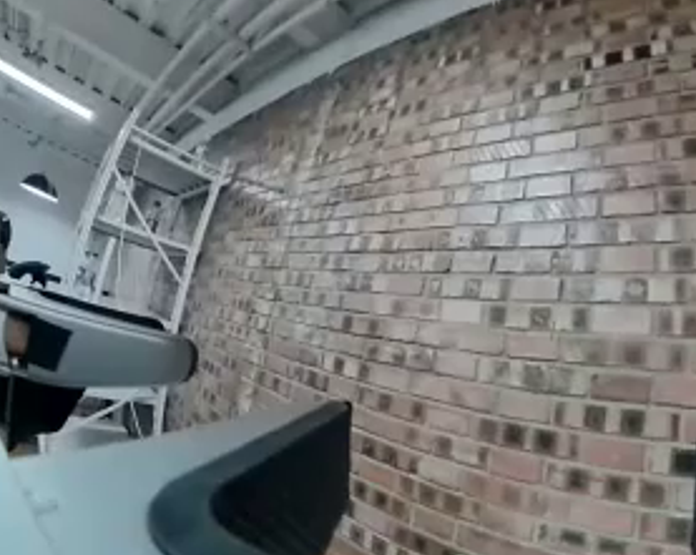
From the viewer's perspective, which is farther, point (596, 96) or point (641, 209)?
point (596, 96)

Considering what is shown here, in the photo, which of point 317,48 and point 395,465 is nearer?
point 395,465

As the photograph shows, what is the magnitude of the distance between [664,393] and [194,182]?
2.519 metres

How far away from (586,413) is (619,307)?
204mm

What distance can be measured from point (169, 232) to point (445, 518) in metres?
2.729

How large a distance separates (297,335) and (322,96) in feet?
3.488

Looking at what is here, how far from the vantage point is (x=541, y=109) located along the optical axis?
2.555ft

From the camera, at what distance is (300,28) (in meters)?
1.851

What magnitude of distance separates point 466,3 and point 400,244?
3.048 feet

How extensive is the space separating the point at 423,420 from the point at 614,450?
422 millimetres

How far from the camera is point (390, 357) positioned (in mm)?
957

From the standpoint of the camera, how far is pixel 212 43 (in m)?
2.620

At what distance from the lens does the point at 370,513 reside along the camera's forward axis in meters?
0.900

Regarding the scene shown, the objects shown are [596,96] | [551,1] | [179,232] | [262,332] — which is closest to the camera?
[596,96]

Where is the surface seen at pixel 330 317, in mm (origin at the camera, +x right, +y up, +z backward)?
(-53, -118, -1180)

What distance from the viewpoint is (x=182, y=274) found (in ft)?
7.059

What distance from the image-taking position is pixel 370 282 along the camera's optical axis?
108.3 centimetres

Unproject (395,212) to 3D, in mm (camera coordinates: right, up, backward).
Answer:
(129, 184, -1080)

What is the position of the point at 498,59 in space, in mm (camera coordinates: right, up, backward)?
(394, 642, -933)

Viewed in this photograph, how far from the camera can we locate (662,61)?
54.8 cm

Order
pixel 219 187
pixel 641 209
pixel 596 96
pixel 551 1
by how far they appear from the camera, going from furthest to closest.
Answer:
pixel 219 187
pixel 551 1
pixel 596 96
pixel 641 209

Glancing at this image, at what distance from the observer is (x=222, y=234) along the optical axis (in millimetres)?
2037
